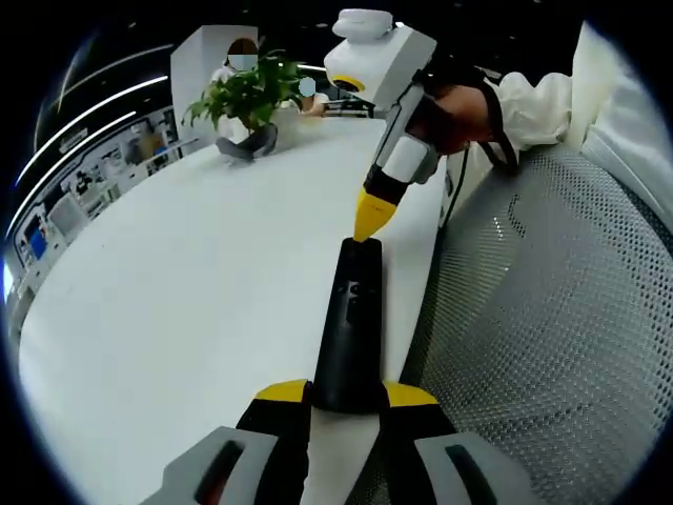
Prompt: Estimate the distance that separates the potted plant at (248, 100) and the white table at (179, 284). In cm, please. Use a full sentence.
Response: The distance separating the potted plant at (248, 100) and the white table at (179, 284) is roughly 53.5 centimetres.

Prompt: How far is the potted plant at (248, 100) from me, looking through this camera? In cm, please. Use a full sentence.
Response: The potted plant at (248, 100) has a depth from the camera of 42.0 centimetres.

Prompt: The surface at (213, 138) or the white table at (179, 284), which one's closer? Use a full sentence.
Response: For the white table at (179, 284) versus the surface at (213, 138), closer to the camera is the white table at (179, 284).

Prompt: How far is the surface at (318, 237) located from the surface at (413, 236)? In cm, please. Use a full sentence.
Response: The actual distance between the surface at (318, 237) and the surface at (413, 236) is close to 10.3 centimetres.

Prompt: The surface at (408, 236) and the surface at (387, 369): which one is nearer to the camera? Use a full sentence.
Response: Of the surface at (387, 369) and the surface at (408, 236), the one nearer the lens is the surface at (387, 369).

